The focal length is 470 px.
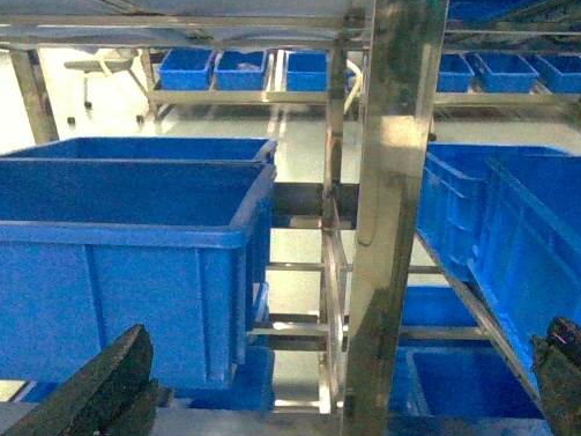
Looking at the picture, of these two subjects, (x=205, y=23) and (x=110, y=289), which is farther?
(x=205, y=23)

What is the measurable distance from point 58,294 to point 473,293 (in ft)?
1.826

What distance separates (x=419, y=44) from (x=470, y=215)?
483 mm

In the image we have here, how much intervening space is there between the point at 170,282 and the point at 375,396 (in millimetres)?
201

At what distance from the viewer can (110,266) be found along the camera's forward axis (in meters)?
0.415

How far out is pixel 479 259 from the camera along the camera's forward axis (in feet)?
2.074

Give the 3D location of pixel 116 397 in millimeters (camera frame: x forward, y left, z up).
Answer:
(83, 31, -32)

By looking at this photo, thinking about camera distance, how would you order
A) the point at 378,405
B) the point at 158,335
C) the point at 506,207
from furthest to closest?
the point at 506,207 → the point at 158,335 → the point at 378,405

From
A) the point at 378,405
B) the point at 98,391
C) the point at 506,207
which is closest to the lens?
the point at 98,391

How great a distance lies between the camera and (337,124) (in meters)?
1.021

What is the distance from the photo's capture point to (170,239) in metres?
0.393

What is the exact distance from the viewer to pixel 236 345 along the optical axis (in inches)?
18.20

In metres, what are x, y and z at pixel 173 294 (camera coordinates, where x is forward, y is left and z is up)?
(0.419, 0.104, -0.069)

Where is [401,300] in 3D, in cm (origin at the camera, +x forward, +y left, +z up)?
(32.1, -7.7, -5.7)

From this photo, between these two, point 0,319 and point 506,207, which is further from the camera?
point 506,207

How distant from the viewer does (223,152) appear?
1016 mm

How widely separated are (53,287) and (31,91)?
0.756m

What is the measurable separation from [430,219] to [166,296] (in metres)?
0.574

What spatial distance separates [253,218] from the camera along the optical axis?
0.449 metres

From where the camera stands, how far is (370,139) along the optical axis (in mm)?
264

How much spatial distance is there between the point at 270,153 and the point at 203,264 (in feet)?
1.715

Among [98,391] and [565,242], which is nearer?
[98,391]

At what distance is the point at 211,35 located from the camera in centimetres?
64.2
